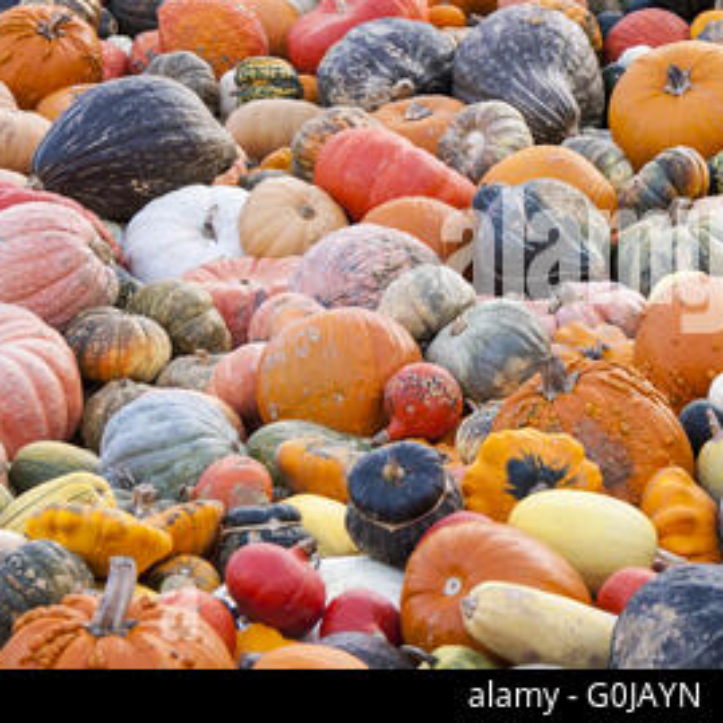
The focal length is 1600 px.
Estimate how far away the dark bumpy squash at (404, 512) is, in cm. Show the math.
Opposite edges: (403, 440), (403, 568)
Real span ≈ 31.1 cm
Apparent span = 568 - 440 = 128 px
Distance from the camera = focal length * real span / apparent span = 1600 * 31.1 / 128 = 388.8 cm
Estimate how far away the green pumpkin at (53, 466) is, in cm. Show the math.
Opposite edges: (9, 478), (97, 455)
Real span ≈ 27.8 cm
Apparent span = sqrt((97 - 9)^2 + (478 - 455)^2) = 91 px
Distance from the camera = focal length * real span / apparent span = 1600 * 27.8 / 91 = 488.8 cm
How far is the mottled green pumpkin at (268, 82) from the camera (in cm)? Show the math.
Opposite edges: (233, 81), (300, 77)
Real span ≈ 33.5 cm
Apparent span = sqrt((300 - 233)^2 + (81 - 77)^2) = 67 px
Distance from the camera = focal length * real span / apparent span = 1600 * 33.5 / 67 = 800.0 cm
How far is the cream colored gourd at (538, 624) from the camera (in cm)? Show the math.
Opposite edges: (460, 610), (611, 643)
Real span ≈ 31.0 cm
Apparent span = sqrt((611 - 460)^2 + (643 - 610)^2) = 155 px
Distance from the camera = focal length * real span / apparent span = 1600 * 31.0 / 155 = 320.0 cm
